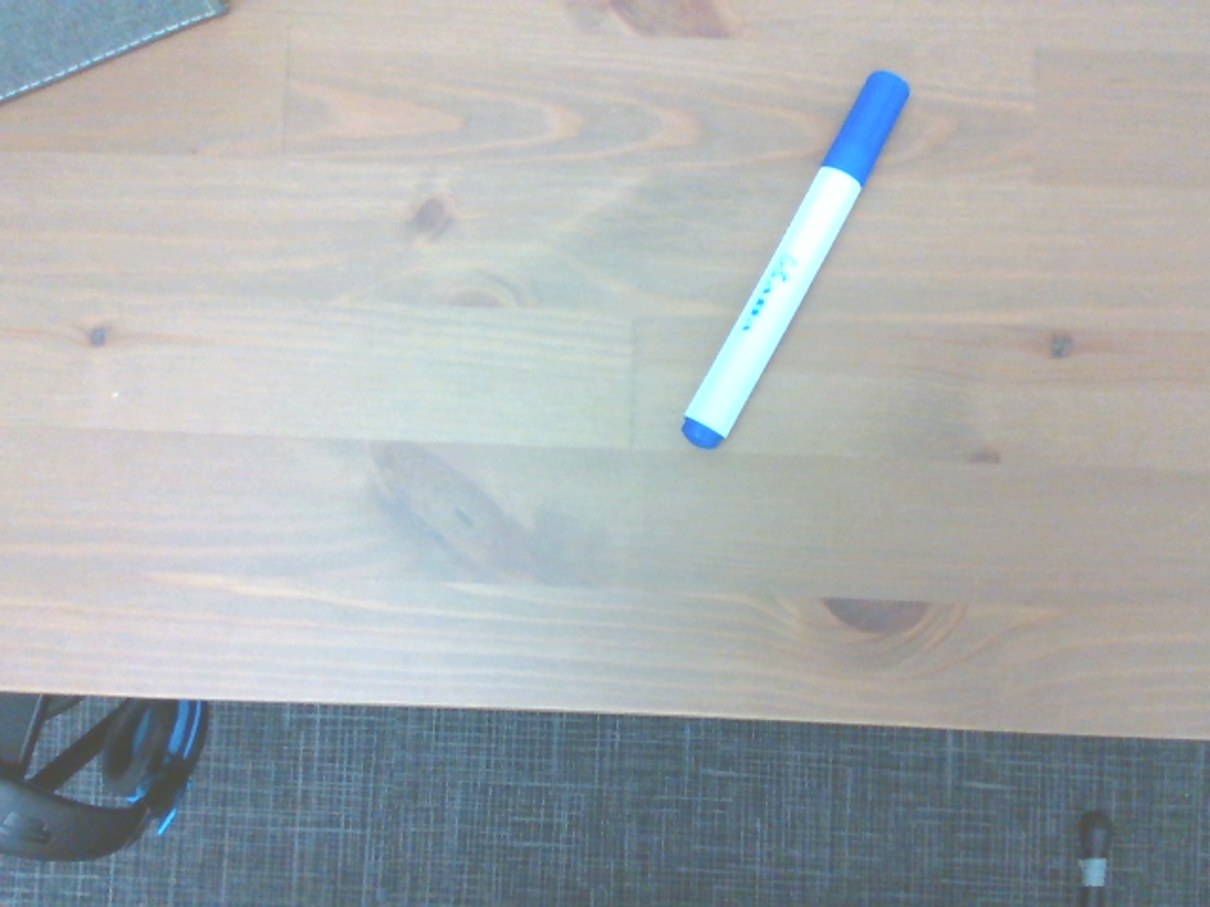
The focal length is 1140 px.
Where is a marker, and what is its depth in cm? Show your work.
Position in the image: (766, 316)
Edges: (695, 444), (896, 76)
Span in the image = sqrt((896 - 695)**2 + (444 - 76)**2) = 419 px
Physical span ~ 13.2 cm
Distance from the camera = focal length * physical span / span in the image = 1140 * 13.2 / 419 = 35.9 cm
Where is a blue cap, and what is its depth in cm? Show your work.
Position in the image: (880, 102)
Edges: (844, 171), (892, 75)
Span in the image = sqrt((892 - 844)**2 + (171 - 75)**2) = 107 px
Physical span ~ 3.4 cm
Distance from the camera = focal length * physical span / span in the image = 1140 * 3.4 / 107 = 36.2 cm
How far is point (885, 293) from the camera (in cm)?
37.4
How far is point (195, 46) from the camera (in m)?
0.38
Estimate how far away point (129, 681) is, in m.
0.38
